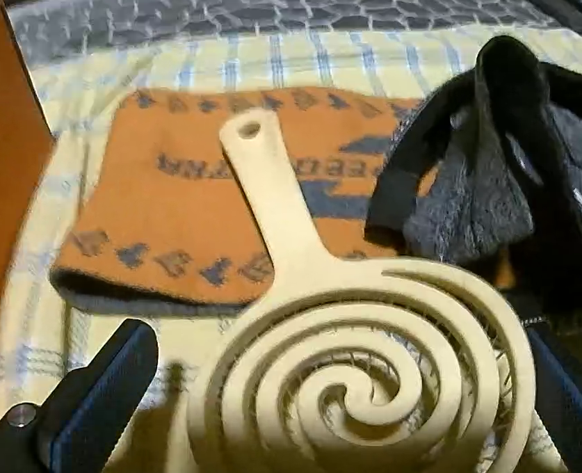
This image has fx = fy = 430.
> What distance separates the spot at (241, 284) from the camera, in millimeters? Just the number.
151
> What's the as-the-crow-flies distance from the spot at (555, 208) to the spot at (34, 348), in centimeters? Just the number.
17.6
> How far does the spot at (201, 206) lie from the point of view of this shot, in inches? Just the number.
6.8
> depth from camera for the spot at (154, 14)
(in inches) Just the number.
12.9
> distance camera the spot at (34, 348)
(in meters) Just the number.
0.133
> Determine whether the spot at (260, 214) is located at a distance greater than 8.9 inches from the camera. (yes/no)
No.
